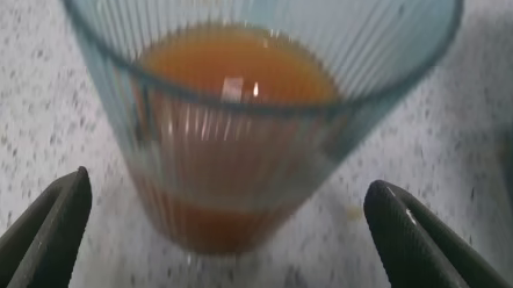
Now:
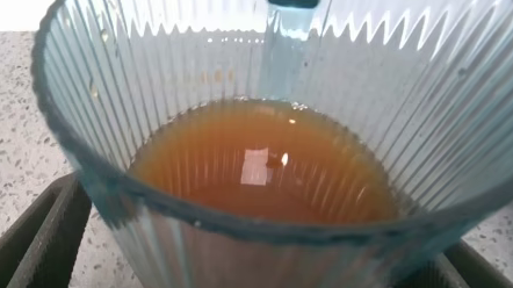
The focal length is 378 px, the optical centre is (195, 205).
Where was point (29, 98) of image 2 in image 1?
[20, 9]
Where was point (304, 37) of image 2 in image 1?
out of view
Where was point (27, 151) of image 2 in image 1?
[21, 63]
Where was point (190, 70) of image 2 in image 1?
out of view
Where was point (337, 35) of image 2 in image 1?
out of view
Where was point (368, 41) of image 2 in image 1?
out of view
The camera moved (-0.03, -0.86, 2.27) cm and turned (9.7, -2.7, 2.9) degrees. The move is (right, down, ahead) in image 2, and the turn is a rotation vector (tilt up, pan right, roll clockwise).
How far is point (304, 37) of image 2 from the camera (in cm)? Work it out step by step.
Match in image 1: out of view, so can't triangulate
Depth by eye: about 11.4 cm
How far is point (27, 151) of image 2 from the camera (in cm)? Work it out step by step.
Match in image 1: (21, 63)
Lens distortion: small
With the camera's turn undone = (21, 63) rotated by (-9.7, 2.7, -2.9) degrees = (44, 142)
Parallax in x = 44 - 27 = 17 px
Pixels from centre = 44 - 195 = -151 px
Depth = (focal length * move right - pixels from centre * move ahead) / parallax = (378 * (-0.03) - (-151) * 2.27) / 17 = (-11.34 - (-342.77)) / 17 = 331.43 / 17 = 19.5 cm
